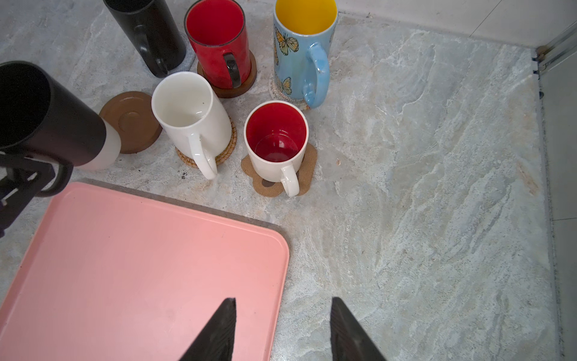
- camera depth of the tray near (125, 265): 12 inches.
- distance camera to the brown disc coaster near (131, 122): 14 inches.
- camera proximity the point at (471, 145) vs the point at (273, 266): The point at (273, 266).
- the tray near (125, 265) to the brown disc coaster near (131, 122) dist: 9 inches.
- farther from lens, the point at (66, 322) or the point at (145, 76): The point at (145, 76).
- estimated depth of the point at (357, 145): 14 inches.
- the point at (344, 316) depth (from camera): 3 inches.
